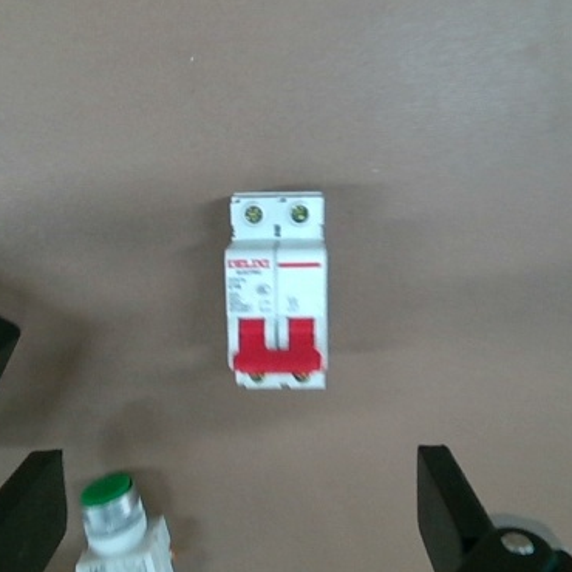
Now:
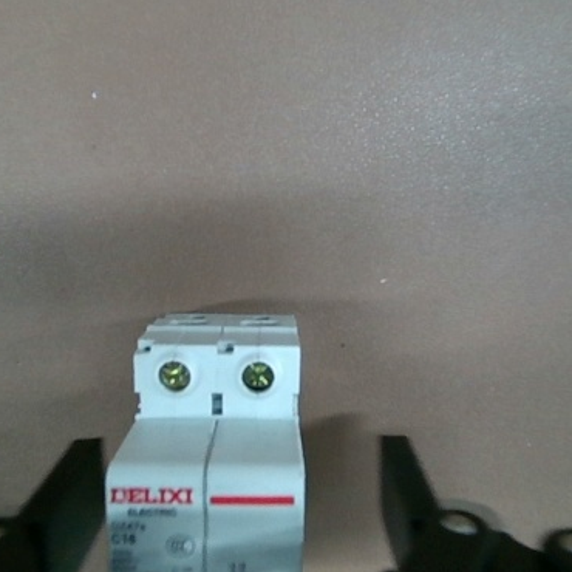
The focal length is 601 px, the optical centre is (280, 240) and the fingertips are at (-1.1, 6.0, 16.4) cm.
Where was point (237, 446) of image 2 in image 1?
[289, 244]
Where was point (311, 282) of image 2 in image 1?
[330, 172]
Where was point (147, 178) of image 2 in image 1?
[226, 110]
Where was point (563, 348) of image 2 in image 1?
[499, 209]
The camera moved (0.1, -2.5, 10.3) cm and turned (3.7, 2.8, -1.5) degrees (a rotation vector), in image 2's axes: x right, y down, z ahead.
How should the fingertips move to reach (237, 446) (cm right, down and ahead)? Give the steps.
In image 1: (289, 244)
Lens distortion: small
With the camera's turn undone = (289, 244) rotated by (-3.7, -2.8, 1.5) degrees = (259, 283)
Shift in y = 283 - 446 = -163 px
Pixels from centre = 283 - 240 = 43 px
Depth = (focal length × move down - pixels from centre × move ahead) / shift = (601 × (-2.5) - 43 × 10.3) / (-163) = (-1502.5 - 442.9) / (-163) = -1945.4 / (-163) = 11.9 cm
Right of the camera = (x - centre x) × depth / focal length = (237 - 280) × 11.9 / 601 = -0.9 cm
Down from the camera = (y - centre y) × depth / focal length = (446 - 240) × 11.9 / 601 = 4.1 cm
From the fingertips = (right, down, depth) - fingertips = (-0.9, 4.1, 11.9) - (-1.1, 6.0, 16.4) = (0.2, -1.9, -4.5) cm
Between the fingers? no
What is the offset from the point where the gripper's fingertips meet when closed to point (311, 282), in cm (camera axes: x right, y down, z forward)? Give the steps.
In image 1: (330, 172)
Lens distortion: small
With the camera's turn undone = (330, 172) rotated by (-3.7, -2.8, 1.5) degrees = (302, 212)
Shift in y = 212 - 282 = -70 px
Pixels from centre = 212 - 240 = -28 px
Depth = (focal length × move down - pixels from centre × move ahead) / shift = (601 × (-2.5) - (-28) × 10.3) / (-70) = (-1502.5 - (-288.4)) / (-70) = -1214.1 / (-70) = 17.3 cm
Right of the camera = (x - centre x) × depth / focal length = (311 - 280) × 17.3 / 601 = 0.9 cm
Down from the camera = (y - centre y) × depth / focal length = (282 - 240) × 17.3 / 601 = 1.2 cm
From the fingertips = (right, down, depth) - fingertips = (0.9, 1.2, 17.3) - (-1.1, 6.0, 16.4) = (2.0, -4.8, 0.9) cm
Between the fingers? no
